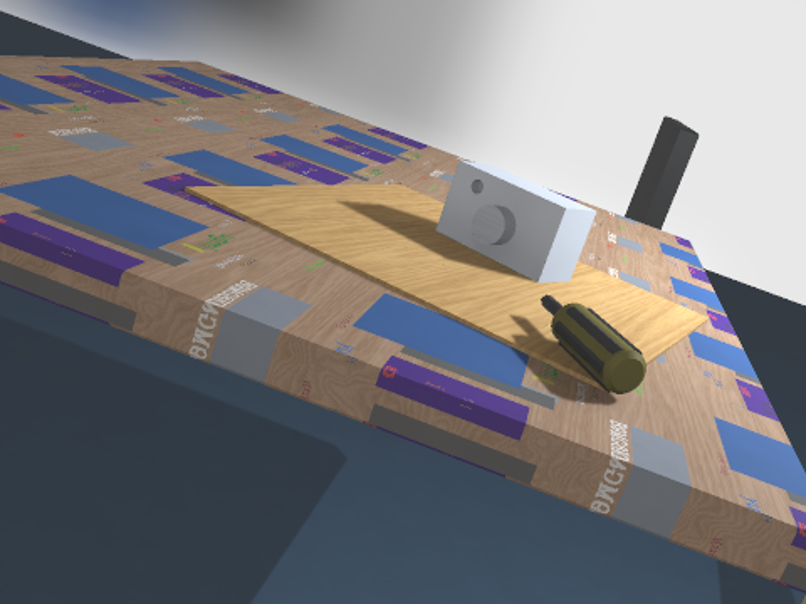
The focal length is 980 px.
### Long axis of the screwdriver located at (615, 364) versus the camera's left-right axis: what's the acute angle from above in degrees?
approximately 74°

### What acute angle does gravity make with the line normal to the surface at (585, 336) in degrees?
approximately 67°

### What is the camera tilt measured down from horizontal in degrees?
approximately 16°

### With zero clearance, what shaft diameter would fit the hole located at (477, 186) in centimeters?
approximately 1.1 cm

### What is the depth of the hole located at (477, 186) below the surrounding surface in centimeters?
approximately 1.0 cm

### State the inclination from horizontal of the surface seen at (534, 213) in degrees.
approximately 90°

